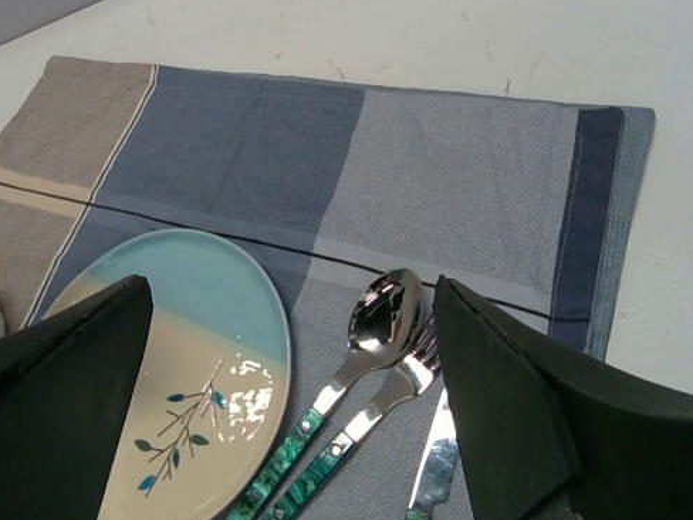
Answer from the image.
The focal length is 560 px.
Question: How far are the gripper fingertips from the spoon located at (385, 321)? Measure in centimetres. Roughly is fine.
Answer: 18 cm

